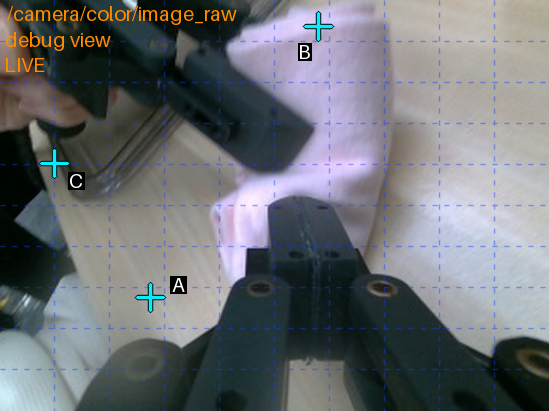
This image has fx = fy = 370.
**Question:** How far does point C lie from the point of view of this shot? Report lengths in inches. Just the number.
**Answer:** 9.4

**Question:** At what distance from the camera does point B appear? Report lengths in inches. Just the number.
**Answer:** 3.8

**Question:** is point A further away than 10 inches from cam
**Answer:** no

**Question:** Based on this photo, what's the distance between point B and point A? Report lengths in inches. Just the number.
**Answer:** 4.7

